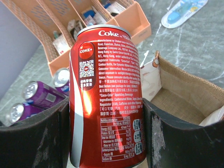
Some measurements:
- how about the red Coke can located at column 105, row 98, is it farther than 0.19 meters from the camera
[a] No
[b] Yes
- [a]
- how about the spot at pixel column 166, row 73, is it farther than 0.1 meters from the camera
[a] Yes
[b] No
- [a]
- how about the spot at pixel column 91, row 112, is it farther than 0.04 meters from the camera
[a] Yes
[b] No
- [a]
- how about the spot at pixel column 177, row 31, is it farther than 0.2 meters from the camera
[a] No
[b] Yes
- [b]
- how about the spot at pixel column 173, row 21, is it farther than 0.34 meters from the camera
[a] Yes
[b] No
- [a]
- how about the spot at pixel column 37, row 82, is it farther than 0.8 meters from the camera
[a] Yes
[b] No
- [b]
